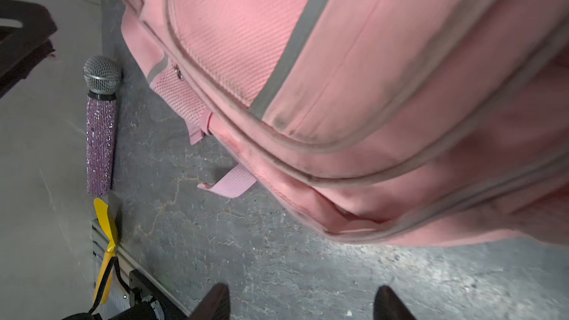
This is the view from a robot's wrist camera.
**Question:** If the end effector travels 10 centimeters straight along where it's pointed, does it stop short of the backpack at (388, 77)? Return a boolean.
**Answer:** False

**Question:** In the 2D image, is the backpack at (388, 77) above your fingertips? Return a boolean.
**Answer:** True.

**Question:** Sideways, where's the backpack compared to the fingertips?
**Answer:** 3.4 centimeters to the right.

